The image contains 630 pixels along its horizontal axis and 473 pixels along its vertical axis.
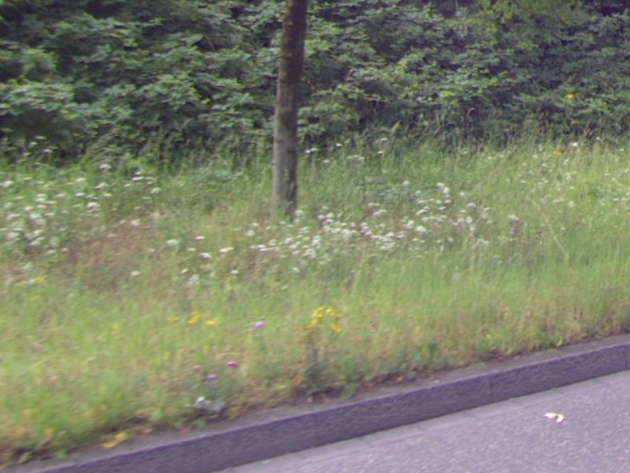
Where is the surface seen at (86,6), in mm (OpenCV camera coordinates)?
(-2815, -2813, 12528)

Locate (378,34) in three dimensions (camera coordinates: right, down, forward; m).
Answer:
(0.91, -2.86, 13.89)

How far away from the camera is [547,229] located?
28.5ft

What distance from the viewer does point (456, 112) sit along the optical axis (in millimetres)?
13242

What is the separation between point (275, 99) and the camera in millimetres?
12242

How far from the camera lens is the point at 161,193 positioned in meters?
9.30

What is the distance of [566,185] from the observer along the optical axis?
10.0 m

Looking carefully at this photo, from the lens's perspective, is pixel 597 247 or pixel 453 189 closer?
pixel 597 247

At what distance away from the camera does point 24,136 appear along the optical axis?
10.3 m

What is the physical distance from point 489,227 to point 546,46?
7.60 metres

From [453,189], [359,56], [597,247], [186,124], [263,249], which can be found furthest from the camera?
[359,56]

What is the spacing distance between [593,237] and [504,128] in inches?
243

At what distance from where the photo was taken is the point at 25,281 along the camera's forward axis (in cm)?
713

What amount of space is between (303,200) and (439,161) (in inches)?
131

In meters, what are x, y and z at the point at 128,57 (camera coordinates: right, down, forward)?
(-2.06, -1.97, 11.23)

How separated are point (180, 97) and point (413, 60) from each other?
12.8 ft

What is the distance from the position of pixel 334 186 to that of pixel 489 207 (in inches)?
61.8

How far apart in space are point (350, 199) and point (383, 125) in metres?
3.88

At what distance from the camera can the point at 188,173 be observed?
10455mm

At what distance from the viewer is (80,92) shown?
10975mm

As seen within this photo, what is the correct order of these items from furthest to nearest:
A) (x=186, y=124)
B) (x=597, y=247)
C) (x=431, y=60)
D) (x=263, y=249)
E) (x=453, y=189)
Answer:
(x=431, y=60) → (x=186, y=124) → (x=453, y=189) → (x=597, y=247) → (x=263, y=249)

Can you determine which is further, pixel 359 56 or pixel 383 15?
pixel 383 15

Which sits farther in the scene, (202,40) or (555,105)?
(555,105)
